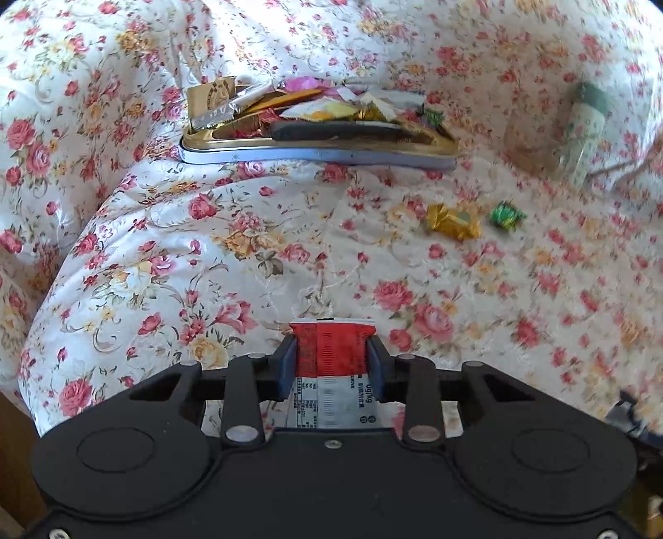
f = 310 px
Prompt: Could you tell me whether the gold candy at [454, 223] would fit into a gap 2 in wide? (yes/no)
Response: Yes

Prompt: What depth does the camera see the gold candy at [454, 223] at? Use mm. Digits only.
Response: 246

